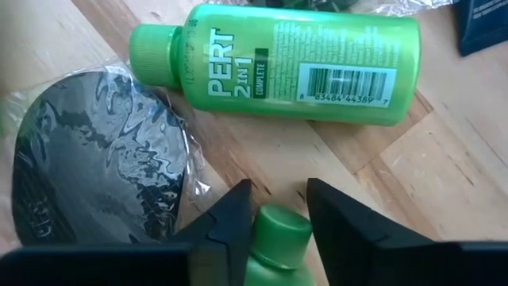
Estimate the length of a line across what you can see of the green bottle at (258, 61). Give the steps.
Real span ≈ 10.0 cm
Edge pixels: (130, 52), (417, 73)
Span in pixels = √((417 - 130)² + (73 - 52)²) = 288 px
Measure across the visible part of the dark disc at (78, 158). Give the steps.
Real span ≈ 7.5 cm
Edge pixels: (15, 158), (186, 158)
Span in pixels = 186 - 15 = 171 px
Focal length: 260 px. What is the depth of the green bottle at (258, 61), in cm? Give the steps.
Distance from the camera = focal length · real span / span in pixels = 260 · 10.0 / 288 = 9.0 cm
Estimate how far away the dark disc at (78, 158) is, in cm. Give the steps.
Distance from the camera = focal length · real span / span in pixels = 260 · 7.5 / 171 = 11.4 cm
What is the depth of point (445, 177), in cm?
10.9
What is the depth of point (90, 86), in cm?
10.7
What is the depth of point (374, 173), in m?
0.111
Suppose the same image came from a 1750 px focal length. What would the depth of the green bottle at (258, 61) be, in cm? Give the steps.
Distance from the camera = focal length · real span / span in pixels = 1750 · 10.0 / 288 = 60.8 cm
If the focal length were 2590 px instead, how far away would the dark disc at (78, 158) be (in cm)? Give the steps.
Distance from the camera = focal length · real span / span in pixels = 2590 · 7.5 / 171 = 113.6 cm
